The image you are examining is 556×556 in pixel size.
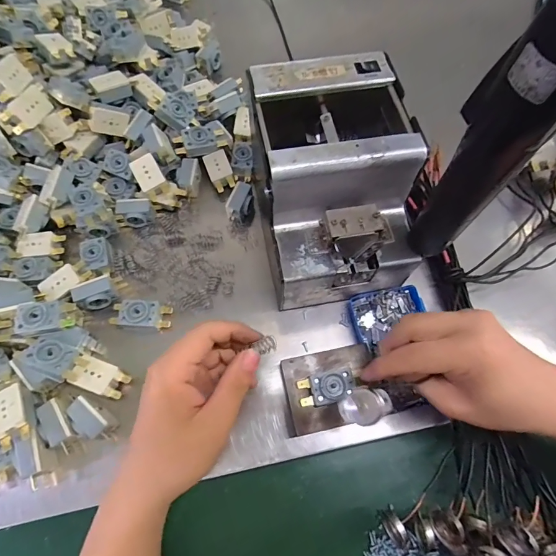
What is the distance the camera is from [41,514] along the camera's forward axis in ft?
0.991

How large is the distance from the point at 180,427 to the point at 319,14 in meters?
0.666

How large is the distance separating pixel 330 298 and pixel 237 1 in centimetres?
50.4

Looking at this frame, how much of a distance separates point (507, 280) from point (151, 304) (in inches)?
14.71

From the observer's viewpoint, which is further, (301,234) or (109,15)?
(109,15)

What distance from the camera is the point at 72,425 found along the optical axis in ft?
0.983

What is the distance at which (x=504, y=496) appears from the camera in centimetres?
28.8

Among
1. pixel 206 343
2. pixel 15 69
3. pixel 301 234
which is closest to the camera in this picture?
pixel 206 343

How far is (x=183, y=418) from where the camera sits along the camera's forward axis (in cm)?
24.5

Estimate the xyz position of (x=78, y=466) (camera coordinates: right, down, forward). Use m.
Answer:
(-0.174, 0.164, 0.313)

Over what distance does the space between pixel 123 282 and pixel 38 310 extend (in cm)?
8.2

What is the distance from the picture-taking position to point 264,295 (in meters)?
0.401

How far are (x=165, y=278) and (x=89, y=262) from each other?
3.09 inches

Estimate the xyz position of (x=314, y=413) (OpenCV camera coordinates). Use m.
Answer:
(0.031, 0.115, 0.304)

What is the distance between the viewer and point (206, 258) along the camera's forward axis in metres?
0.389

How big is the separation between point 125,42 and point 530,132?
0.421 metres

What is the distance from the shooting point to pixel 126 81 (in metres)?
0.408

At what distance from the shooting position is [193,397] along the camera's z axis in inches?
9.84

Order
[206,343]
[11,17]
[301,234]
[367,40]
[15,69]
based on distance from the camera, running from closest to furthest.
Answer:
[206,343], [301,234], [15,69], [11,17], [367,40]

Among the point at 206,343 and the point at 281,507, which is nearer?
the point at 206,343

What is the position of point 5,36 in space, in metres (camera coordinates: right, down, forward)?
(-0.298, -0.264, 0.393)

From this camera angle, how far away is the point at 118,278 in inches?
15.05

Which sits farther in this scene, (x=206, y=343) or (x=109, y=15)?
(x=109, y=15)
